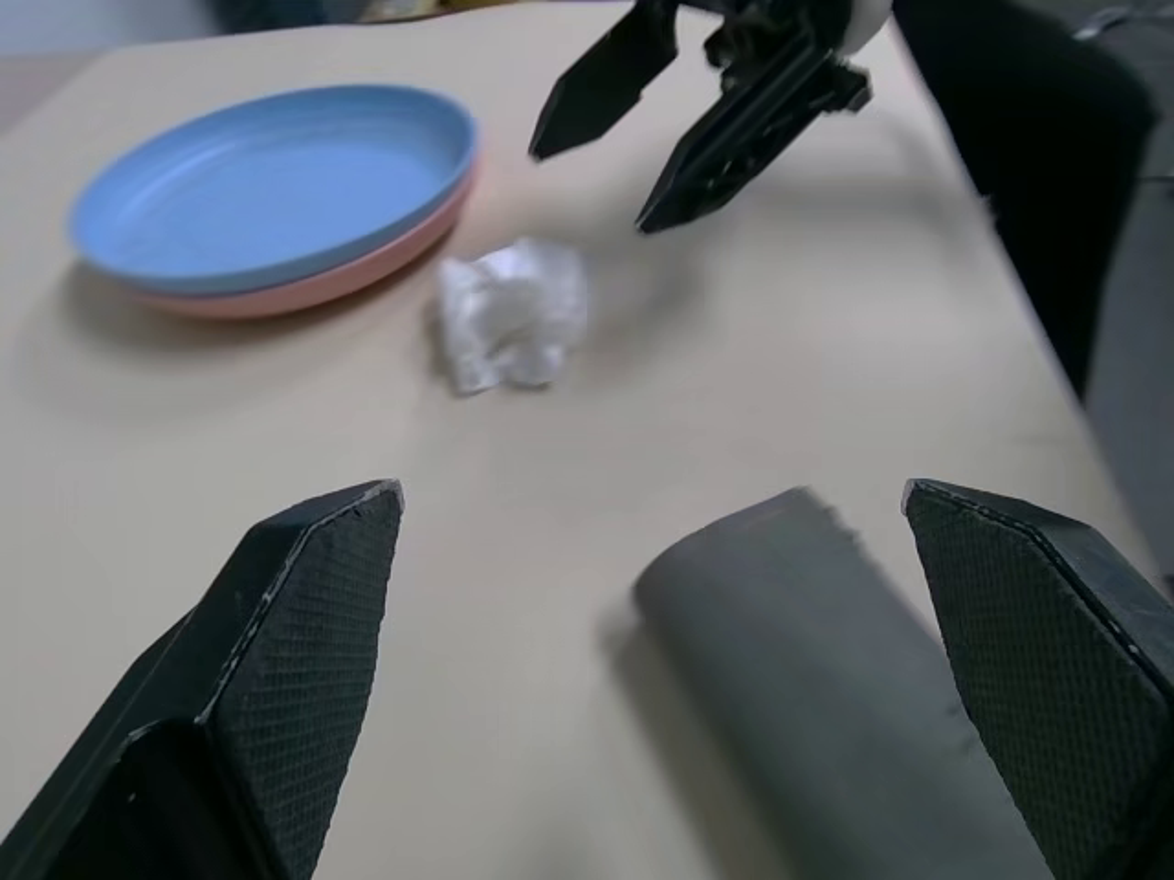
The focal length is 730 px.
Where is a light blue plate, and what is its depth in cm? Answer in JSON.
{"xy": [270, 191], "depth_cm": 38.5}
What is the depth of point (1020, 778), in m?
0.076
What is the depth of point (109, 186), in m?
0.365
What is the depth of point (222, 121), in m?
0.413
